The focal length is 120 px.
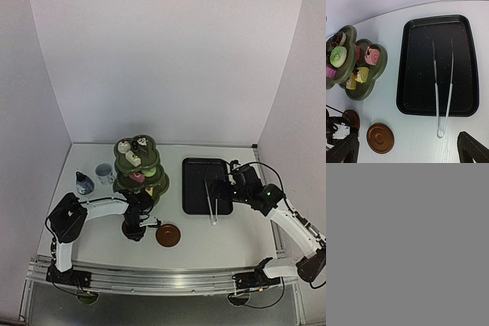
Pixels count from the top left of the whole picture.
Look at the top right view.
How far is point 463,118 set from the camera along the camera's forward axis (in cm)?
29.4

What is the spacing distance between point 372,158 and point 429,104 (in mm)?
296

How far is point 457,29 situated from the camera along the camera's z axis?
360 mm

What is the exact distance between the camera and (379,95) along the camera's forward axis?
0.41 metres

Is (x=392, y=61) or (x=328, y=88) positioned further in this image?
(x=392, y=61)

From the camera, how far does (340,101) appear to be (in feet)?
1.57

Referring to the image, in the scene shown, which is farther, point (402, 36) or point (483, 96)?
point (402, 36)

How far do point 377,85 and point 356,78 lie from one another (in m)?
0.08

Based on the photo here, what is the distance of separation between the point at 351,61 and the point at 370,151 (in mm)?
326

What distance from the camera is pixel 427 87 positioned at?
1.155 ft

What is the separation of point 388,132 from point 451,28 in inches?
16.46

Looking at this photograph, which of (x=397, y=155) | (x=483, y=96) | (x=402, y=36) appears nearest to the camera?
(x=483, y=96)

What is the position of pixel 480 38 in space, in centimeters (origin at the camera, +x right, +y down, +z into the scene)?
(24.6, -14.4, 32.4)

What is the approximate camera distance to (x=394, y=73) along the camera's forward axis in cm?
40.7

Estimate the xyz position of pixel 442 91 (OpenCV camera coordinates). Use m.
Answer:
(0.103, 0.030, 0.333)

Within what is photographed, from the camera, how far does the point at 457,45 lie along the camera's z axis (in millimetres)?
348

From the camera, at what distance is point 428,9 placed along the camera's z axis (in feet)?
1.40
